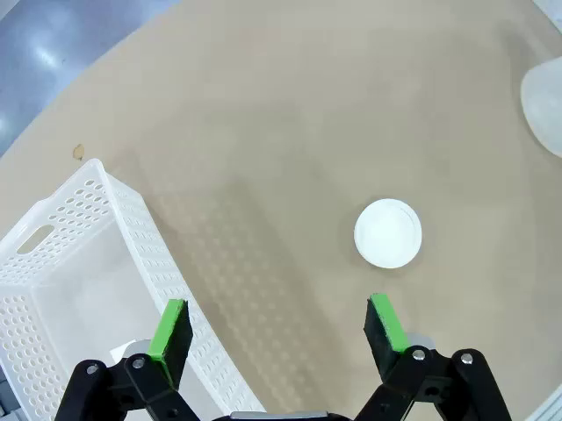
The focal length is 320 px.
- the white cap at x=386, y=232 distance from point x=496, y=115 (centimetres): 17
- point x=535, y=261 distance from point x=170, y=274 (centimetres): 33
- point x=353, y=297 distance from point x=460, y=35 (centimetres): 30
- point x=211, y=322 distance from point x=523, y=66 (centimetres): 43
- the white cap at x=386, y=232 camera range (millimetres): 243
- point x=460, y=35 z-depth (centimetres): 27
